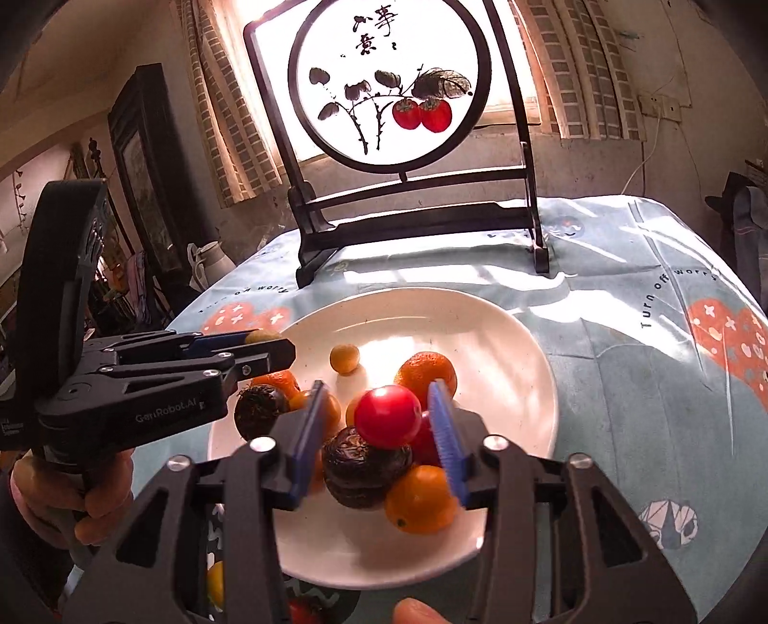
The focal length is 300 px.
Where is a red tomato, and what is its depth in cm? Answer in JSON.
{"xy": [388, 414], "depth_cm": 11.1}
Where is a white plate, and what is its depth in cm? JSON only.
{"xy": [329, 545], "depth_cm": 13.1}
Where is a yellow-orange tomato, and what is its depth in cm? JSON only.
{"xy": [420, 505], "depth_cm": 11.5}
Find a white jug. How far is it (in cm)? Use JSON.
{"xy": [209, 263], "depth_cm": 92.8}
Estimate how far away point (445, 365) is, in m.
0.18
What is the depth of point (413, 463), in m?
0.14
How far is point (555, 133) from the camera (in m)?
0.62
